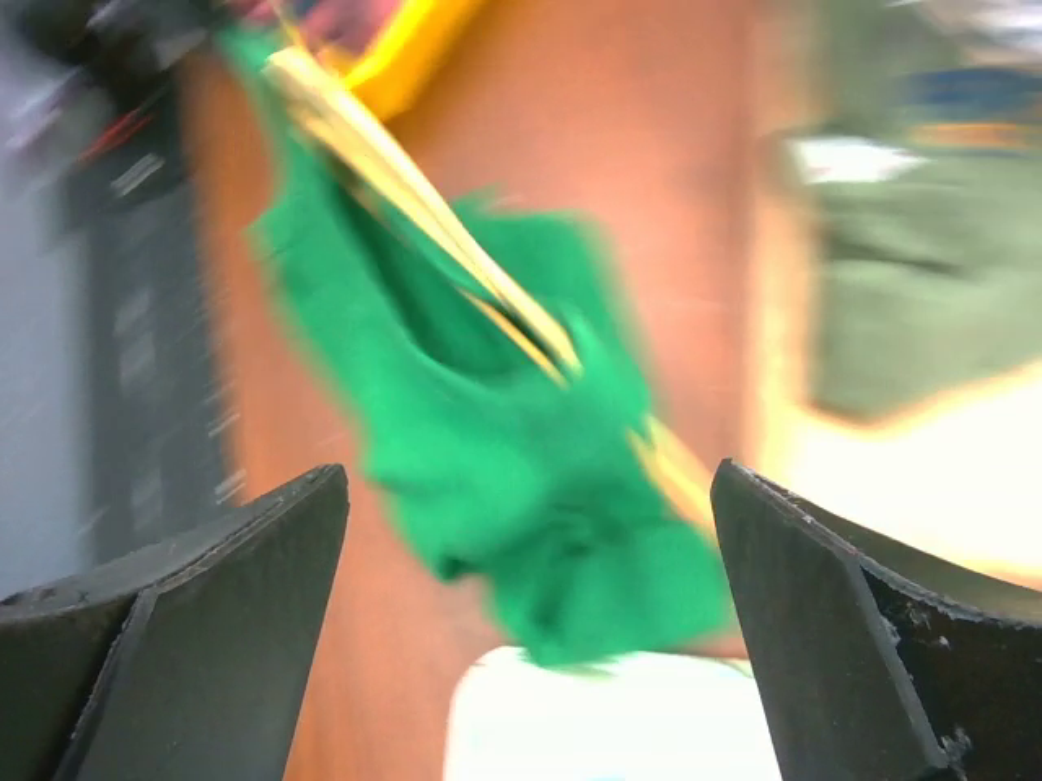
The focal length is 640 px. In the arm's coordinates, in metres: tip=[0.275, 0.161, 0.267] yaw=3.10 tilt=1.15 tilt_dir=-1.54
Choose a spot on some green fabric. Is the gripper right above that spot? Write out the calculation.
Green fabric: pixel (570, 513)
Where the gripper would land: (592, 534)
Error right in the picture ≈ -0.010 m
Error up in the picture ≈ 0.011 m
Picture right, in the arm's axes = (cos(yaw), sin(yaw)) = (cos(3.10), sin(3.10)) = (-0.999, 0.042)
Picture up, in the arm's axes = (-sin(yaw), cos(yaw)) = (-0.042, -0.999)
Move = error right × picture right + error up × picture up = -0.010 × (-0.999, 0.042) + 0.011 × (-0.042, -0.999) = (0.010, -0.011) m
New position = tip + move = (0.275, 0.161) + (0.010, -0.011) = (0.285, 0.150) m
Length of the move = √(0.010² + (-0.011)²) = 0.015 m
Lined up (within 0.02 m)? 0.015 < 0.02, so yes
